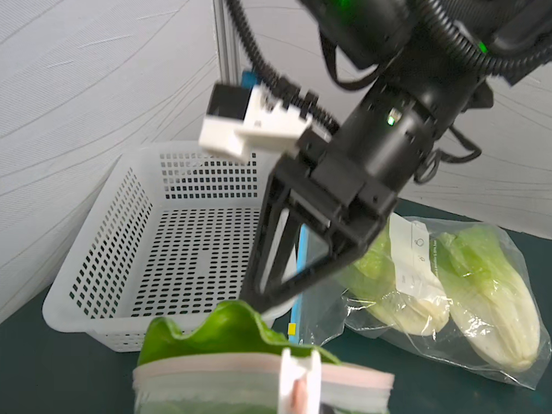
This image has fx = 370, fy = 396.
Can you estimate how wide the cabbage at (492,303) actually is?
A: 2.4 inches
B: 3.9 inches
B: 3.9 inches
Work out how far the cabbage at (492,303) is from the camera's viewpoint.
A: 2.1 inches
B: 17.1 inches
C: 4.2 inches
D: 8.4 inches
B: 17.1 inches
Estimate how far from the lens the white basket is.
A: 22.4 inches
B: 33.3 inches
A: 22.4 inches
